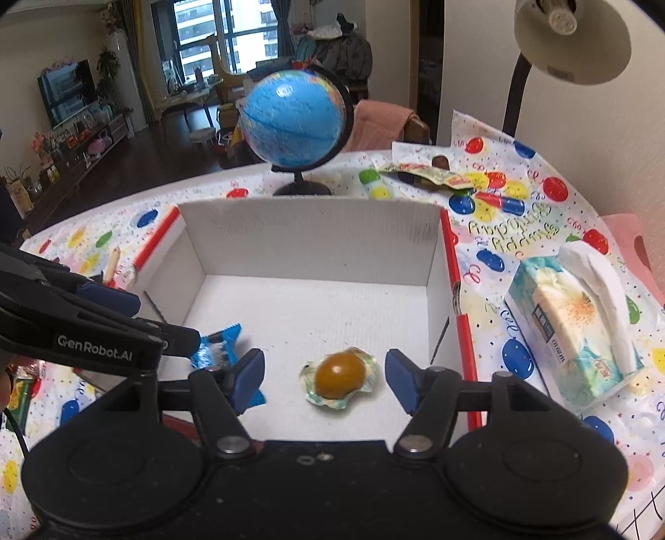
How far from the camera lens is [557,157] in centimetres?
50.5

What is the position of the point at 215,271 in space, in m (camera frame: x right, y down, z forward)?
(-0.139, -0.015, 0.372)

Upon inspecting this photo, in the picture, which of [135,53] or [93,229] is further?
[135,53]

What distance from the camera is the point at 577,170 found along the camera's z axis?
45.7 cm

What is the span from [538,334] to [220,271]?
36.7 cm

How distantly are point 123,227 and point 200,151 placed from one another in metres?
2.53

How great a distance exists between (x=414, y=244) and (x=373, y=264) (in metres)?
0.05

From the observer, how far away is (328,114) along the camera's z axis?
0.34 m

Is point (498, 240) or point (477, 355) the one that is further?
point (498, 240)

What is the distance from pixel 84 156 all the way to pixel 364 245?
12.323 feet

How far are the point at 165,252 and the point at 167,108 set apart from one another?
343.4 cm

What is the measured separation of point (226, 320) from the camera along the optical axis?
330mm

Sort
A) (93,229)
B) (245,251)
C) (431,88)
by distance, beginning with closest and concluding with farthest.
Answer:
(245,251), (93,229), (431,88)

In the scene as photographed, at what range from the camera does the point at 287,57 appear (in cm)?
349.5

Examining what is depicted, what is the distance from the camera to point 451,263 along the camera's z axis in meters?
0.22

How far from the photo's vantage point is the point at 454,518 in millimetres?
36

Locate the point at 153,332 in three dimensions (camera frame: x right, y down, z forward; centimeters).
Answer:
(-8.6, 2.4, 13.5)

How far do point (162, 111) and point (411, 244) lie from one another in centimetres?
358.4

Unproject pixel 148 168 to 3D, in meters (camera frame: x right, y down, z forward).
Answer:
(-1.727, -1.112, 2.499)

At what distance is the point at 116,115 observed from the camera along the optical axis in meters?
3.07

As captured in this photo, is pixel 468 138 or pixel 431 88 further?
pixel 431 88

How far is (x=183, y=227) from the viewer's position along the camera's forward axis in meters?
0.31

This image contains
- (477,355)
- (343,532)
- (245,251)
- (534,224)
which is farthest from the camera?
(534,224)
